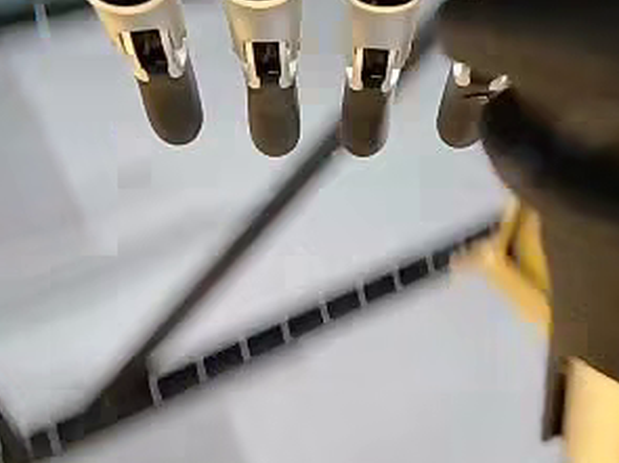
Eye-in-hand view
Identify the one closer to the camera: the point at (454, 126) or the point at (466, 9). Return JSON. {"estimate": "point at (466, 9)"}
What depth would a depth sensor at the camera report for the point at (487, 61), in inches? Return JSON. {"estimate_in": 2.6}
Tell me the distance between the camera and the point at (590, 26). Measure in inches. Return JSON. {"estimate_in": 2.1}
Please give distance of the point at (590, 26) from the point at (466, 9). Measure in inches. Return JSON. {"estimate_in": 0.6}
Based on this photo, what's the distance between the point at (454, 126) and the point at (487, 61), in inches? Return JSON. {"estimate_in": 4.5}
